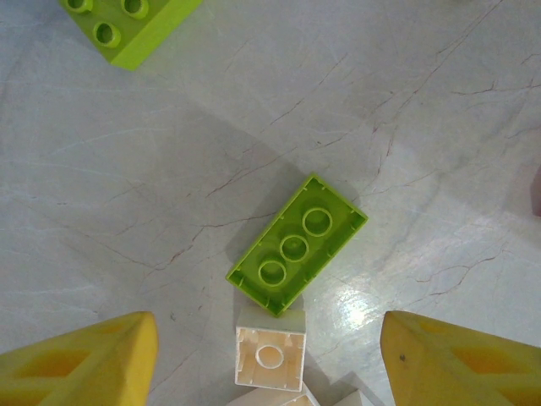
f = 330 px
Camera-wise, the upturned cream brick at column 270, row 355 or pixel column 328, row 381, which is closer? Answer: upturned cream brick at column 270, row 355
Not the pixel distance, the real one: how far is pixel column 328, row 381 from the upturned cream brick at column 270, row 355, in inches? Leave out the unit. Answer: 1.8
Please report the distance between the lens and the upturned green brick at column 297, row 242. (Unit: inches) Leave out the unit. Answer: 6.0
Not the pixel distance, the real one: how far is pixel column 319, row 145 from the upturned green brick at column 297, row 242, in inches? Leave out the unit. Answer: 1.8
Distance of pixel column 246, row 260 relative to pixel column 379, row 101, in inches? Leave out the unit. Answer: 3.7
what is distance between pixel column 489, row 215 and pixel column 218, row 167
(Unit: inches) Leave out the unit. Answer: 5.0
